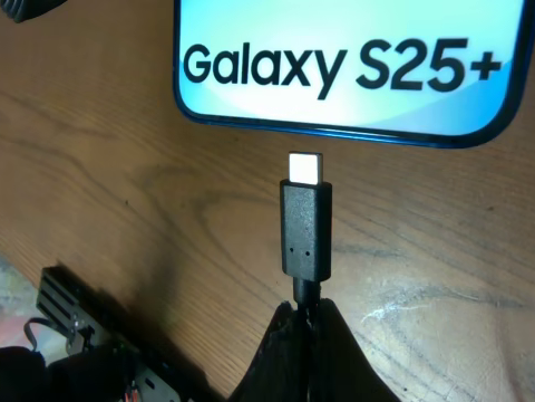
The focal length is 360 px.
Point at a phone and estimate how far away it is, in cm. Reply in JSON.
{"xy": [400, 72], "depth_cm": 6.8}
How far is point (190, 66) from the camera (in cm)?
8.8
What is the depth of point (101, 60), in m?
0.458
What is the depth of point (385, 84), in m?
0.069
